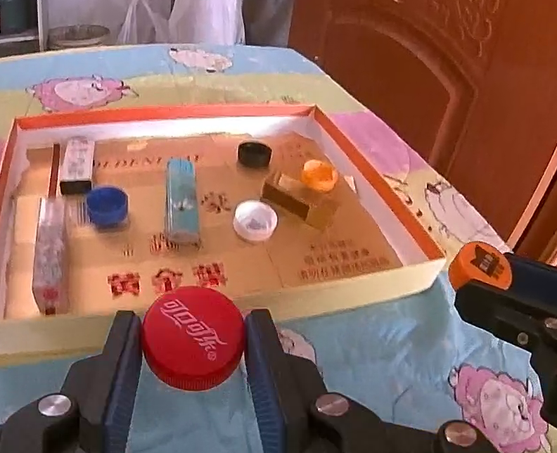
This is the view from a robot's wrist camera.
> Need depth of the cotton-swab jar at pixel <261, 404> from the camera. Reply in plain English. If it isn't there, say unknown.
unknown
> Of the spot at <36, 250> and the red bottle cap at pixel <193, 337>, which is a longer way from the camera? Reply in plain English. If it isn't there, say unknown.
Looking at the spot at <36, 250> and the red bottle cap at pixel <193, 337>, the one further back is the spot at <36, 250>.
